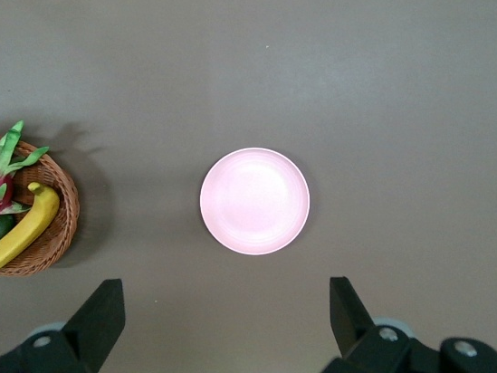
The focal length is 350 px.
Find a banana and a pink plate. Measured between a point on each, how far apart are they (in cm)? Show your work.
Banana: at (42, 214), depth: about 60.5 cm
Pink plate: at (254, 198), depth: about 64.3 cm
Offset across the image: about 37.2 cm
Depth offset = 64.3 - 60.5 = 3.8 cm
Total distance = sqrt(offset across the image^2 + depth offset^2) = sqrt(37.2^2 + 3.8^2) = 37.4 cm
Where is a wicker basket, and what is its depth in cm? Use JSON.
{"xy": [53, 242], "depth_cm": 63.5}
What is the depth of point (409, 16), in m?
0.610
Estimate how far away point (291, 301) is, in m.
0.670
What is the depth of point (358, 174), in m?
0.641
